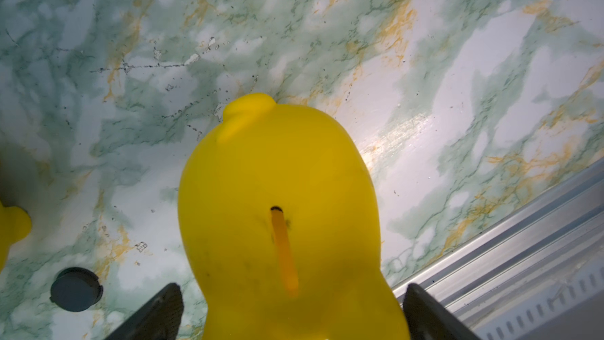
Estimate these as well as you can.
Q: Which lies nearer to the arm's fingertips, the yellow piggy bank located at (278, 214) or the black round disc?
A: the yellow piggy bank
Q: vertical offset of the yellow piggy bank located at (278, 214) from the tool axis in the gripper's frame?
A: up 34 mm
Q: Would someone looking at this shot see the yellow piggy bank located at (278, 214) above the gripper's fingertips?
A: yes
